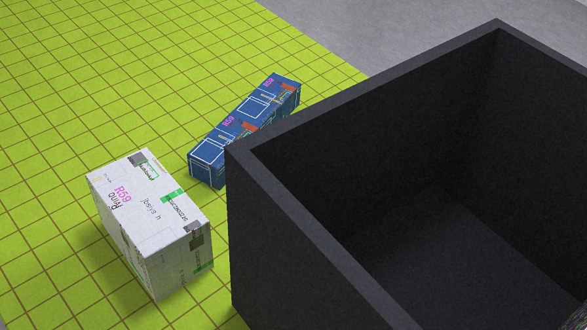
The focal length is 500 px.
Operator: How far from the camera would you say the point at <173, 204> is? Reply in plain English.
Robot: Maybe 18.4 in.
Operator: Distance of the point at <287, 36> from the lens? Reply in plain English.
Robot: The point at <287, 36> sits about 32.1 in away.
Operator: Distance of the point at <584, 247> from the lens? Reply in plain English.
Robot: Around 19.0 in.
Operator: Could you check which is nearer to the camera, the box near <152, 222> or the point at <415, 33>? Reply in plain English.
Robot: Looks like the box near <152, 222>.
